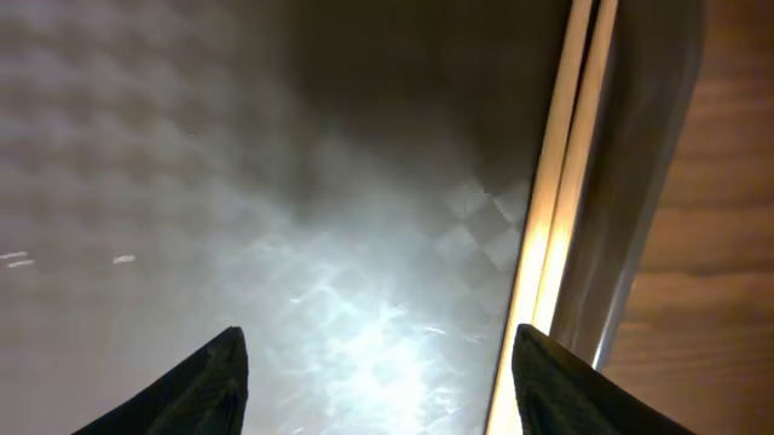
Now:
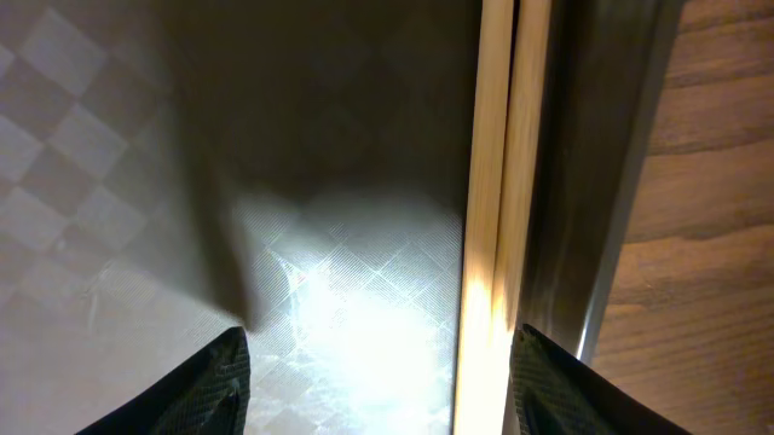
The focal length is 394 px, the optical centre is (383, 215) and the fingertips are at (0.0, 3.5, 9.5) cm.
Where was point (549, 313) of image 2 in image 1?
[577, 322]
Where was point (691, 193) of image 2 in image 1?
[694, 240]
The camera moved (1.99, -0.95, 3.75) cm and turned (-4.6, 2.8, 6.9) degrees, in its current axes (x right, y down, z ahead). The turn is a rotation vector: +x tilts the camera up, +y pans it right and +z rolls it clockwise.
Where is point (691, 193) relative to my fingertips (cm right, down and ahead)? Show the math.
Match in image 1: (694, 240)
Lens distortion: small, but the parallax is too slight for a reliable depth
Estimated depth ≈ 10.4 cm
Right of the camera = (x − centre x) × depth ÷ focal length = (691 − 383) × 10.4 ÷ 394 = 8.1 cm
Down from the camera = (y − centre y) × depth ÷ focal length = (193 − 215) × 10.4 ÷ 394 = -0.6 cm
From the fingertips = (right, down, depth) − fingertips = (8.1, -0.6, 10.4) − (0.0, 3.5, 9.5) = (8.1, -4.1, 0.9) cm
Between the fingers? no
